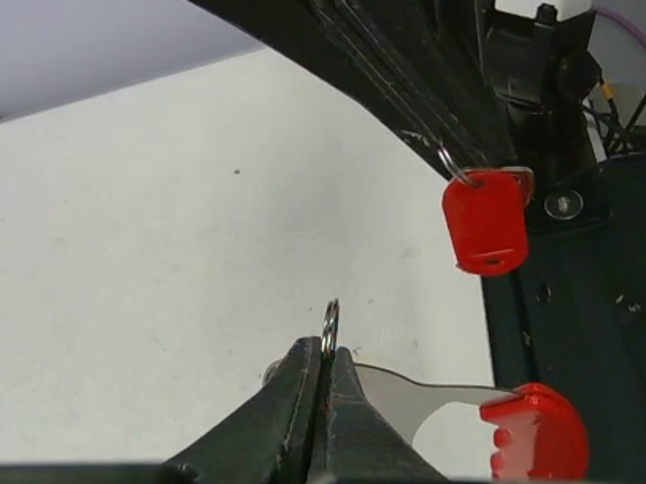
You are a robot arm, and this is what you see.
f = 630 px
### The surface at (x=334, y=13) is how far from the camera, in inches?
Looking through the camera, the surface at (x=334, y=13) is about 6 in away.

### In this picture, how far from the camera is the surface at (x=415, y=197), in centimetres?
The camera is separated from the surface at (x=415, y=197) by 58 cm.

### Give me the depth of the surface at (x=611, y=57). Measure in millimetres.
The surface at (x=611, y=57) has a depth from the camera of 589 mm.

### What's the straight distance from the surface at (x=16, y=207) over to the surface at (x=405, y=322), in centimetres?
From the surface at (x=16, y=207) to the surface at (x=405, y=322) it is 52 cm.

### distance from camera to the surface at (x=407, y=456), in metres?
Along the camera's viewing axis, the surface at (x=407, y=456) is 0.08 m out.

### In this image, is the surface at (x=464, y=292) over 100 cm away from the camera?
no

